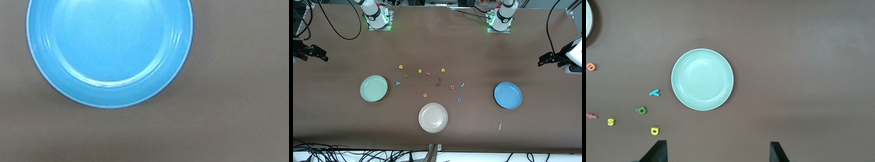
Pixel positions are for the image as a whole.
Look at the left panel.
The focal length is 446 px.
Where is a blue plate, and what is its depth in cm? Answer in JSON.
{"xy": [109, 25], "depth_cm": 54.5}
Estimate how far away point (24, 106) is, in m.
0.564
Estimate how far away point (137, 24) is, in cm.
54.6
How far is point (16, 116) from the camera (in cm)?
56.6
